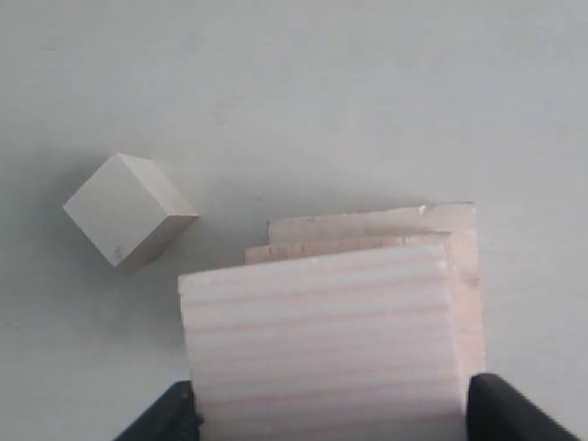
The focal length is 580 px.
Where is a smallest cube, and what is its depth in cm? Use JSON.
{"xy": [128, 209], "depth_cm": 28.4}
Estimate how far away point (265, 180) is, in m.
0.310
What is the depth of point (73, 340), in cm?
33.6
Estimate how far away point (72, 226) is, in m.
0.332
